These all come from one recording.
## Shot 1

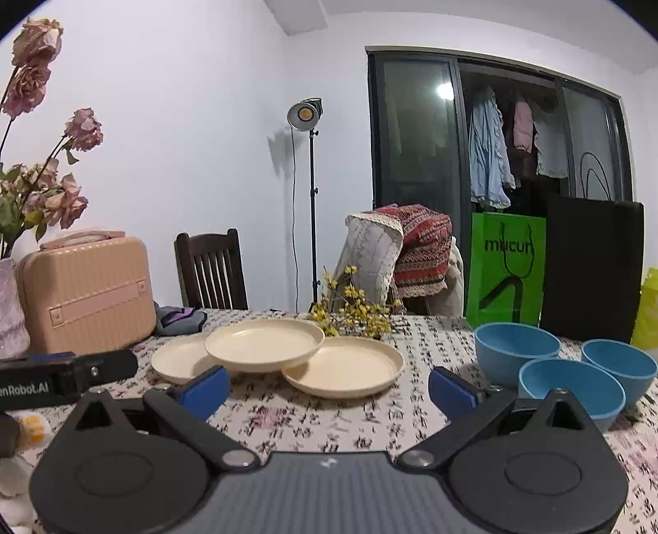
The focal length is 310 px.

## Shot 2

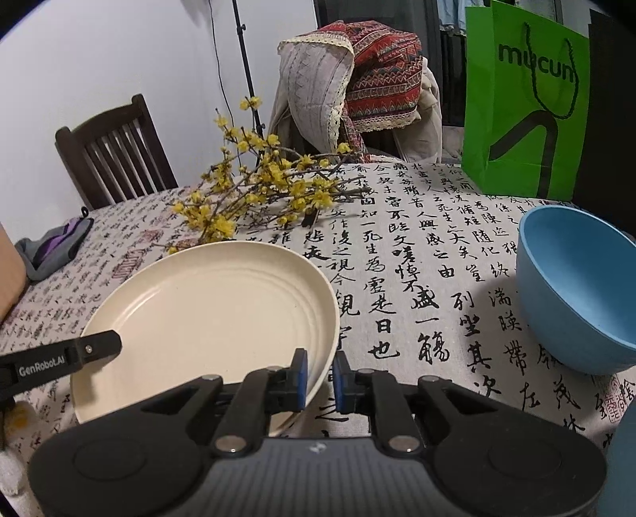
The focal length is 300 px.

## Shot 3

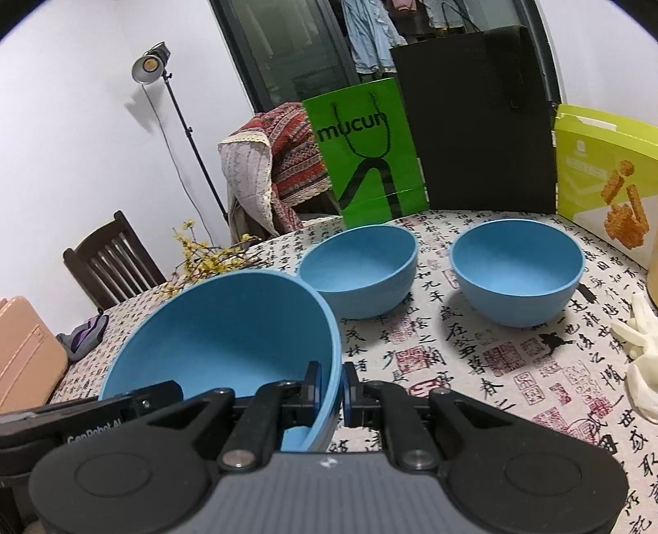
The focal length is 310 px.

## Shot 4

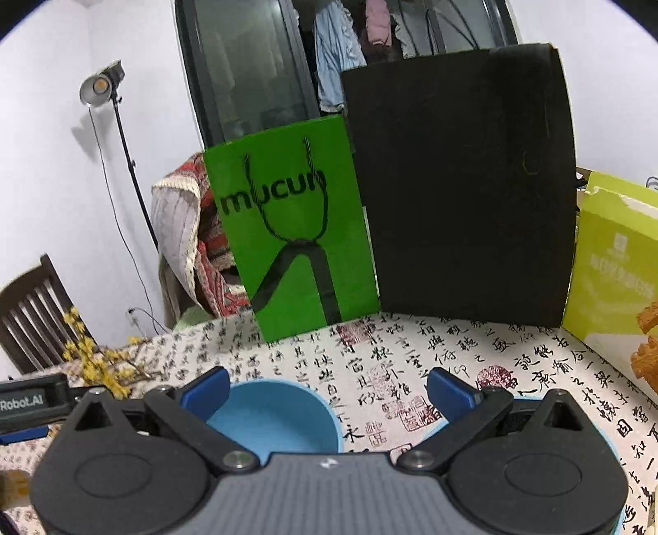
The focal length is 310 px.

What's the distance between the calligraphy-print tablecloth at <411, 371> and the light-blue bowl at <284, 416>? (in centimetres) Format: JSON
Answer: {"value_cm": 16}
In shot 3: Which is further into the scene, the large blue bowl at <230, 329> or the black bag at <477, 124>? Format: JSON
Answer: {"value": "black bag"}
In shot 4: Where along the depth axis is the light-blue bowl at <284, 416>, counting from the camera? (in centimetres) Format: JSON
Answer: {"value_cm": 27}
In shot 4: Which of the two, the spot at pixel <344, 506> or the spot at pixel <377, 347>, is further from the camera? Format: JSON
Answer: {"value": "spot at pixel <377, 347>"}
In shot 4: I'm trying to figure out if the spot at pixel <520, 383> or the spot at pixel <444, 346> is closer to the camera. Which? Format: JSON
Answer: {"value": "spot at pixel <520, 383>"}
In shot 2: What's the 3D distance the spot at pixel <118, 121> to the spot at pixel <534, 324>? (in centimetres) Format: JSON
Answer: {"value_cm": 113}
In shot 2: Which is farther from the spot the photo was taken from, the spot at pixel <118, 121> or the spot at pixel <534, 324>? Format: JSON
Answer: {"value": "spot at pixel <118, 121>"}
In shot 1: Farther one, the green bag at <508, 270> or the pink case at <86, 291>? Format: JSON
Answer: {"value": "green bag"}
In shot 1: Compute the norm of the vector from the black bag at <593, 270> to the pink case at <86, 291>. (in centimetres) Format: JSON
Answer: {"value_cm": 109}
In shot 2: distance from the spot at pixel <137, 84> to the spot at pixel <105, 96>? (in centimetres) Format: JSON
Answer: {"value_cm": 20}
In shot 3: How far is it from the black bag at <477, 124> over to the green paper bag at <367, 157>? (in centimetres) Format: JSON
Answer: {"value_cm": 22}
